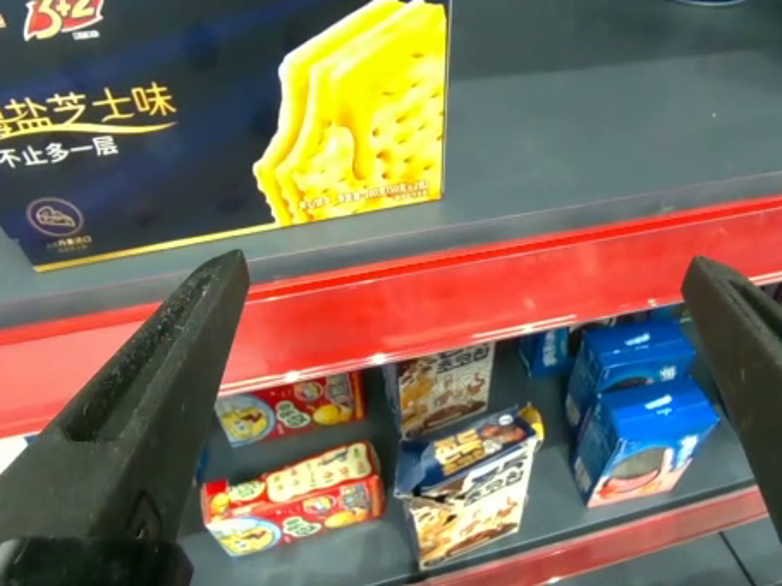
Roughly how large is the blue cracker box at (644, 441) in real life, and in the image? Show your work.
Real size ≈ 12.6 cm
Edge pixels: (574, 454), (712, 429)
Apparent size = √((712 − 574)² + (454 − 429)²) = 140 px
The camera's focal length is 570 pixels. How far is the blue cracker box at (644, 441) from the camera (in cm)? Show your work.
Depth = focal length × real size ÷ apparent size = 570 × 12.6 ÷ 140 = 51.3 cm
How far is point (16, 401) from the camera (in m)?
0.195
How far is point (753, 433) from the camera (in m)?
0.104
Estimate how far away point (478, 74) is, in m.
0.311
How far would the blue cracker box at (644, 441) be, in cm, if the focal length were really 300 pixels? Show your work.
Depth = focal length × real size ÷ apparent size = 300 × 12.6 ÷ 140 = 27.0 cm
